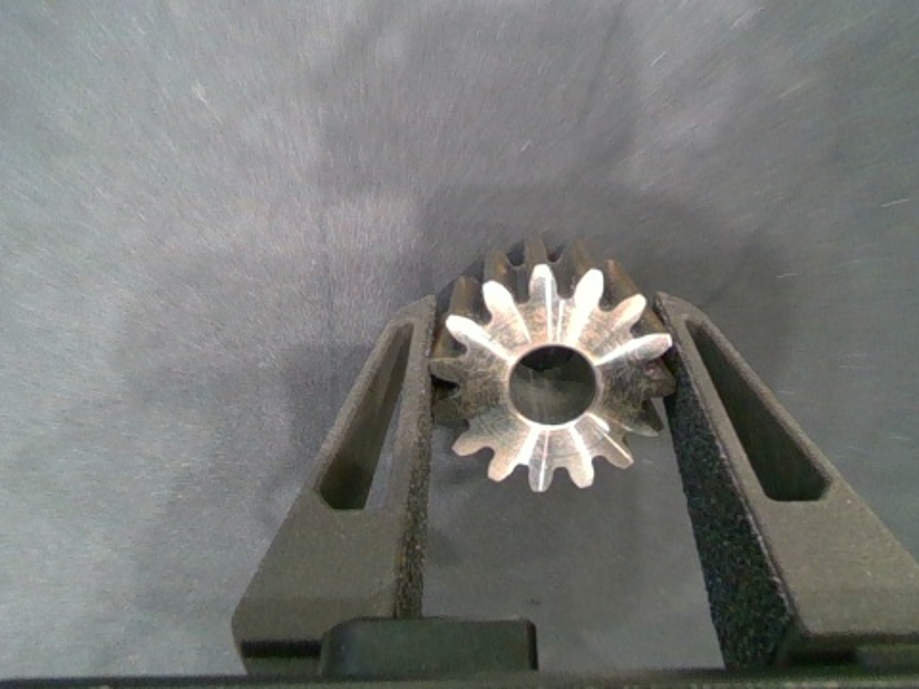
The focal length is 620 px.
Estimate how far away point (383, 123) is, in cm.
11.2
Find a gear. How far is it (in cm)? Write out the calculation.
Position in the image: (552, 372)
Edges: (458, 344), (654, 411)
Span in the image = √((654 - 458)² + (411 - 344)²) = 207 px
True span ≈ 3.6 cm
Distance = focal length × true span / span in the image = 620 × 3.6 / 207 = 10.8 cm
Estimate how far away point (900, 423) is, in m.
0.134
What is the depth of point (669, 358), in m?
0.106
